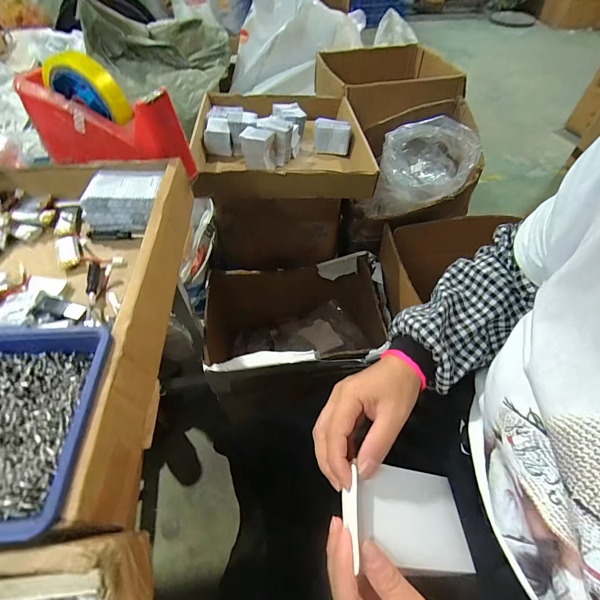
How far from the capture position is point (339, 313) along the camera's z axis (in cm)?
84.9

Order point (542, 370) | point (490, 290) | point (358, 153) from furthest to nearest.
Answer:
point (358, 153)
point (490, 290)
point (542, 370)

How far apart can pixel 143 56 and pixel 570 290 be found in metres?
1.387

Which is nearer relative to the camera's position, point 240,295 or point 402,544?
point 402,544

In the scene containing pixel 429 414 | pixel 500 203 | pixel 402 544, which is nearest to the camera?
pixel 402 544

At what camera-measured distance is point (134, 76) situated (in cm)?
113.8

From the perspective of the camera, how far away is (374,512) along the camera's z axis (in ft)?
0.844

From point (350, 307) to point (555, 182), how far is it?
1.646 metres

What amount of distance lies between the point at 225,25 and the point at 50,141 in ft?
7.791

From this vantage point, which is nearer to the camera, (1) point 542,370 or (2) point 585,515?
(2) point 585,515

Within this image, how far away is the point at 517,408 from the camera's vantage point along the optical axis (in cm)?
21.1

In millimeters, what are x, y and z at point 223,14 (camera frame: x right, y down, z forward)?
(-479, -1783, 2072)

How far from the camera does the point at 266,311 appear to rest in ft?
3.179

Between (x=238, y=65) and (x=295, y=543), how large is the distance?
154.9 centimetres

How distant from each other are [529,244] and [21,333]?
1.321 feet

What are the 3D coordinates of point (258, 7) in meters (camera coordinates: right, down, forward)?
(-0.148, -1.041, 1.183)

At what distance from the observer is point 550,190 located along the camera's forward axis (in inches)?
67.11

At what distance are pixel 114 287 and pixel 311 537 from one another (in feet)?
1.891

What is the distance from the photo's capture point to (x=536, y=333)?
0.642 ft

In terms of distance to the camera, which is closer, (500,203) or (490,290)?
(490,290)

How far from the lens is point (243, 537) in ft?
1.906

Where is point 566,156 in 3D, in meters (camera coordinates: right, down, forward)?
(1.400, -0.750, 1.743)

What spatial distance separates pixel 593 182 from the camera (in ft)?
0.655
